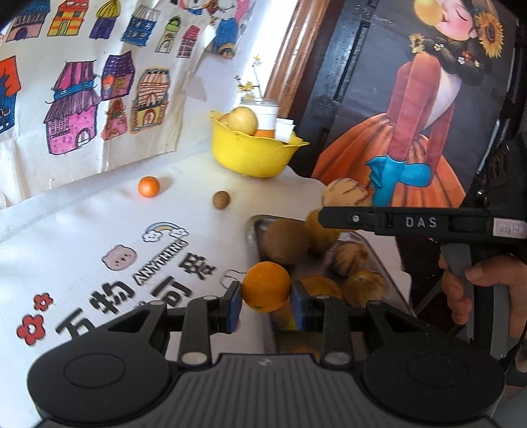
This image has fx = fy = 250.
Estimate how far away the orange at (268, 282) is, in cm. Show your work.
Real size ~ 3.1 cm
Opposite edges: (257, 310), (276, 263)
Size in pixels = sqrt((276 - 257)**2 + (310 - 263)**2) = 51 px
Distance = focal length * real size / size in pixels = 250 * 3.1 / 51 = 15.2 cm
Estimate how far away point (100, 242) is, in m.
0.226
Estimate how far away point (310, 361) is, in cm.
5.8
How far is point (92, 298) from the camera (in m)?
0.170
